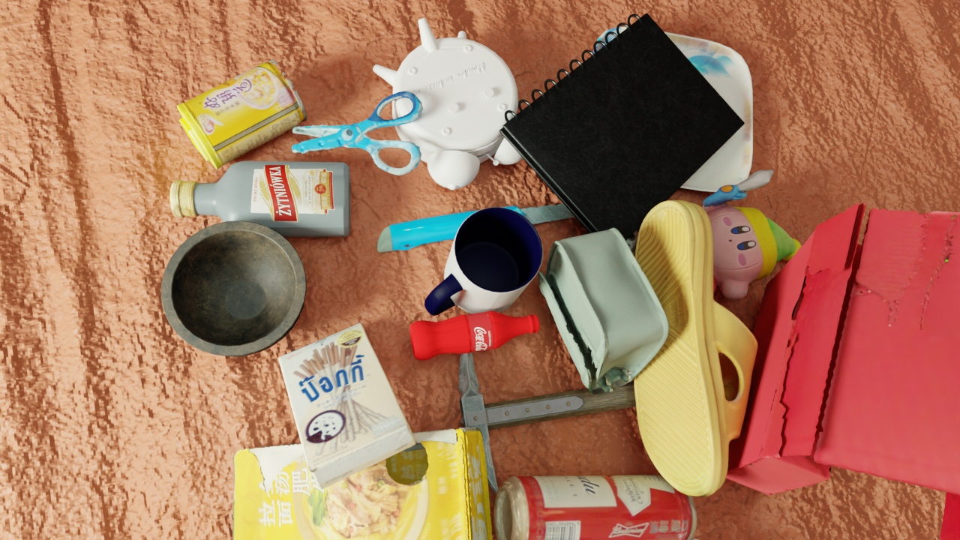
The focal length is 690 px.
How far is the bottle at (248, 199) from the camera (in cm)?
65.5
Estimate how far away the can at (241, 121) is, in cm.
66.3
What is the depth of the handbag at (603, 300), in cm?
62.3
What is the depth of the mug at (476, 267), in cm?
63.7
